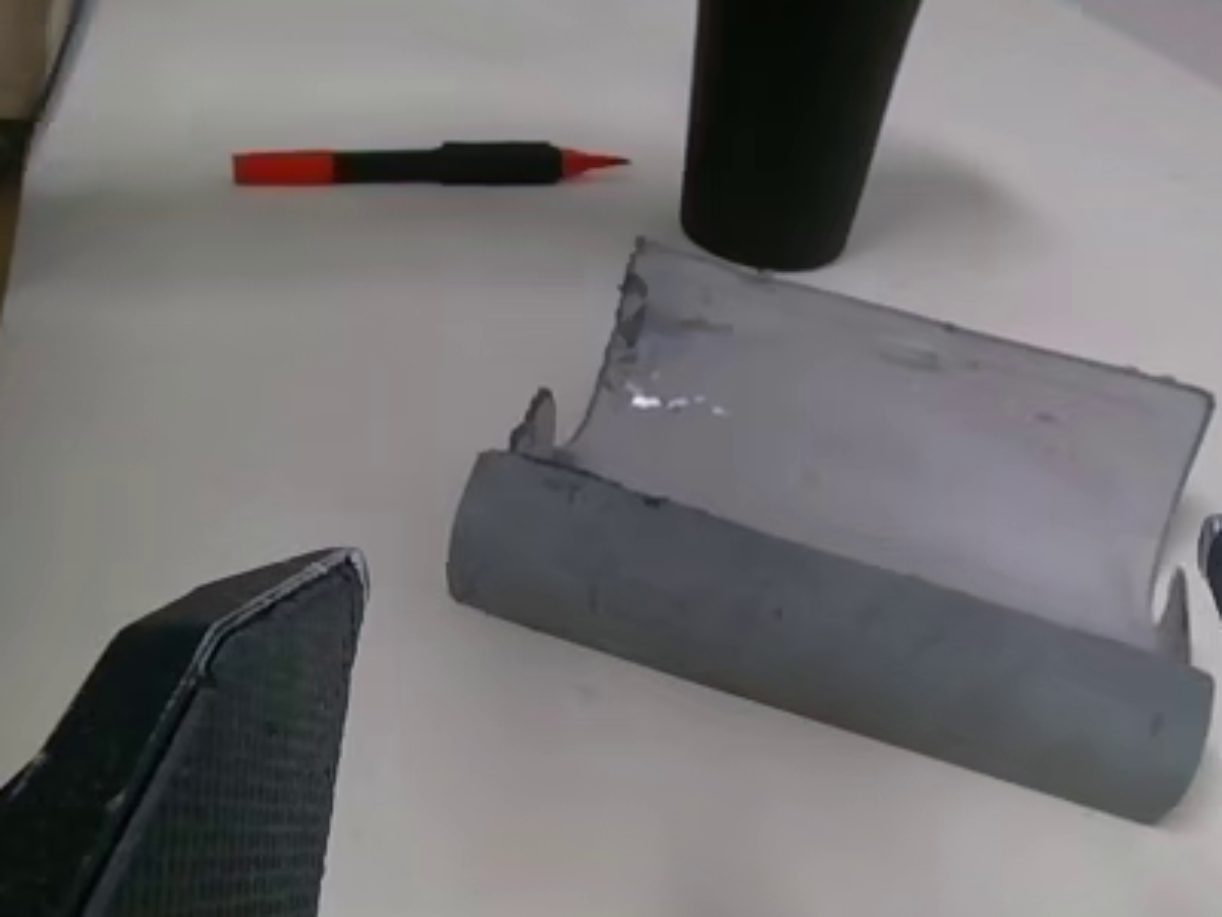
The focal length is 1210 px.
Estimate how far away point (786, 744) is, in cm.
24.1
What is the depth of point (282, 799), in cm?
8.1
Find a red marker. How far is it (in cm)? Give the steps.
Pixel: (459, 163)
Endpoints: (233, 163), (624, 163)
Size in the image = 624 - 233 = 391 px
Physical size ~ 14.0 cm
Depth = focal length * physical size / size in the image = 1210 * 14.0 / 391 = 43.3 cm
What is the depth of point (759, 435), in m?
0.31
